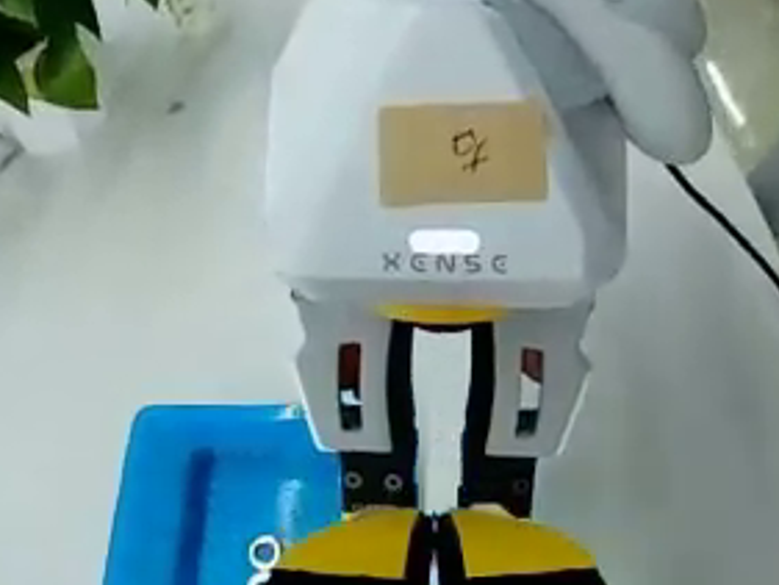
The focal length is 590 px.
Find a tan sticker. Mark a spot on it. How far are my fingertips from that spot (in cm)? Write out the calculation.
Where the fingertips would meet: at (446, 523), depth ≈ 11.6 cm
Tan sticker: at (447, 153), depth ≈ 8.9 cm
Forward = object depth − fingertip depth = 8.9 − 11.6 = -2.7 cm
Right of the fingertips ≈ -0.1 cm
Down from the fingertips ≈ -7.3 cm
Distance = √(forward² + right² + down²) = √((-2.7)² + (-0.1)² + (-7.3)²) = 7.8 cm
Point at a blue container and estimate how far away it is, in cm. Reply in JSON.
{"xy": [225, 486], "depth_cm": 28.6}
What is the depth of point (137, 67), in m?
0.612
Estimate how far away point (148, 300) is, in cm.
38.1
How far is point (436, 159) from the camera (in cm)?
8.9
